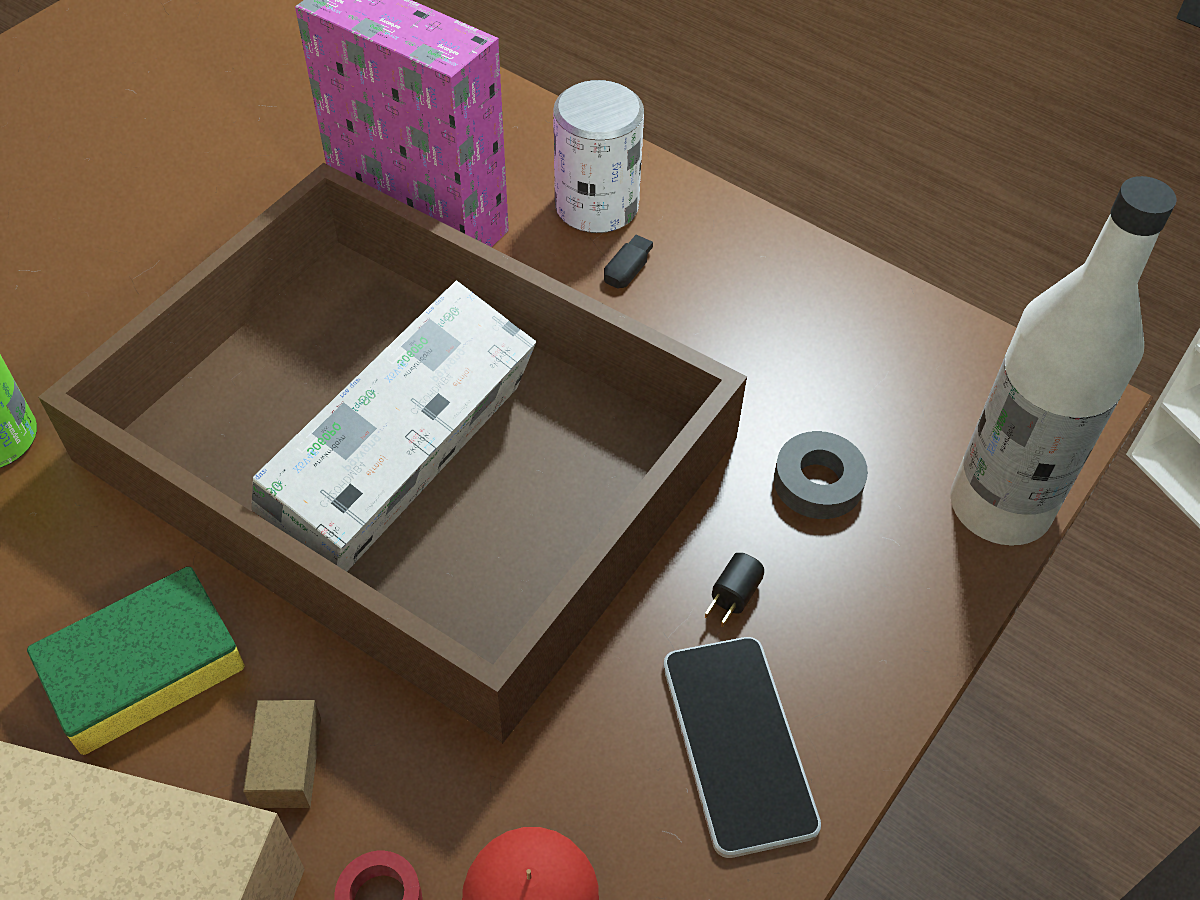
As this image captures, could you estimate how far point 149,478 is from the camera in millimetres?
878

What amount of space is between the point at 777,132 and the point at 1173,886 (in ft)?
5.282

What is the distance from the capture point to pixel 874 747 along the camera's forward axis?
2.731 feet

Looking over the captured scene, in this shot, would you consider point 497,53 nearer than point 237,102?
Yes

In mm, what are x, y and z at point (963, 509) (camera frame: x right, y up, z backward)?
(264, -43, -930)

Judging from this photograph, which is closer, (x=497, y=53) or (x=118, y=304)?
(x=497, y=53)

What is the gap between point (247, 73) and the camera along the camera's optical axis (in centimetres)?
123.5

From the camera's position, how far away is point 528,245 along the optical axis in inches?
43.38

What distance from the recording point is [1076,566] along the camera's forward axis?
191.3cm

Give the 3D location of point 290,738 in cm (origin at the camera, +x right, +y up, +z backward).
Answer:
(-19.3, -18.0, -79.9)

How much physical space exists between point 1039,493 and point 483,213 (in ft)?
1.613

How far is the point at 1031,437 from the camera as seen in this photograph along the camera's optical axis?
833mm

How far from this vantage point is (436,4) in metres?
2.725

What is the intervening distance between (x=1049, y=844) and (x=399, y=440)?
1.182m

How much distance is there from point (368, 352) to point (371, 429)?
0.162 metres

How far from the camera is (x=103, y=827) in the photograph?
69.7 centimetres

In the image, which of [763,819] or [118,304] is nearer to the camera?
[763,819]
